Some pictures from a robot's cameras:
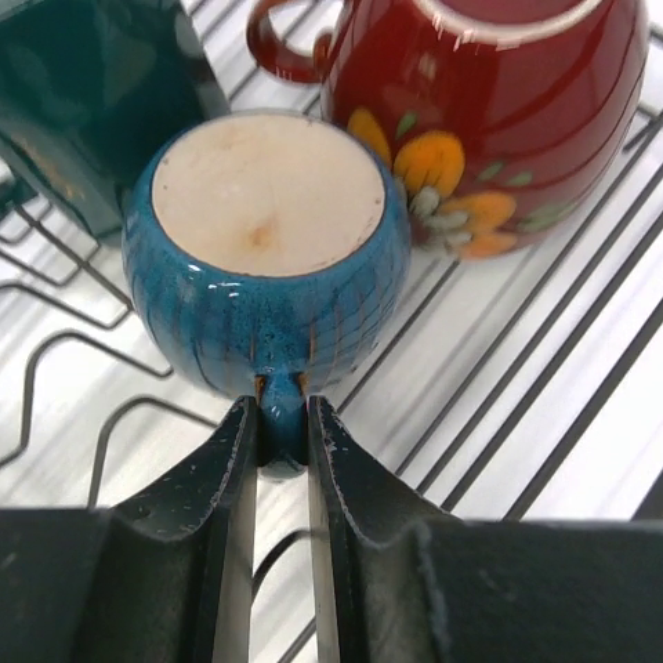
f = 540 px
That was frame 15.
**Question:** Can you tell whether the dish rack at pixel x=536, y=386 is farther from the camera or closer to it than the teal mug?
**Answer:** farther

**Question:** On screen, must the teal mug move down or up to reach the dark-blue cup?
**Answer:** down

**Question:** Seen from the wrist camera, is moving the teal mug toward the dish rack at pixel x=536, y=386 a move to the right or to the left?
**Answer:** right

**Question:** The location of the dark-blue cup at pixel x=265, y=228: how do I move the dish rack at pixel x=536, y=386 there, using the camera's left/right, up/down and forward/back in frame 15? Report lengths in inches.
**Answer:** 4.1 inches left, 1.9 inches up, 3.0 inches back

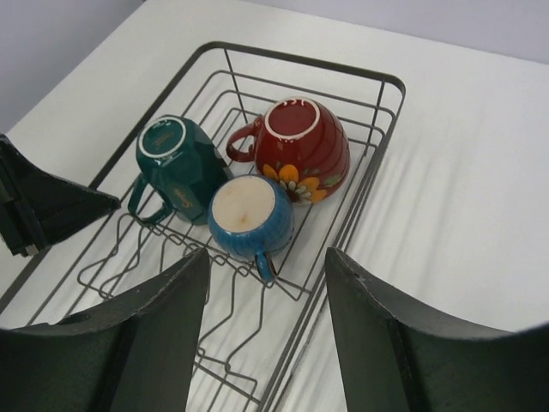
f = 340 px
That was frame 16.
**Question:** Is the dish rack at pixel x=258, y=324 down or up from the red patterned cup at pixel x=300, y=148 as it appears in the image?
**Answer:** down

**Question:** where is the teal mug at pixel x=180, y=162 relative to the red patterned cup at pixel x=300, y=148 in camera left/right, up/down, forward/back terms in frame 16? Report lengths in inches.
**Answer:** 4.4 inches left, 0.6 inches down, 0.5 inches back

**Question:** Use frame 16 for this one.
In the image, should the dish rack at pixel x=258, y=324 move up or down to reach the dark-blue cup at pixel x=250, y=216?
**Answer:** up

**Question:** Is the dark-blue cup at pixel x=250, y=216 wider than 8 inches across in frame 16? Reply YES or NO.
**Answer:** NO

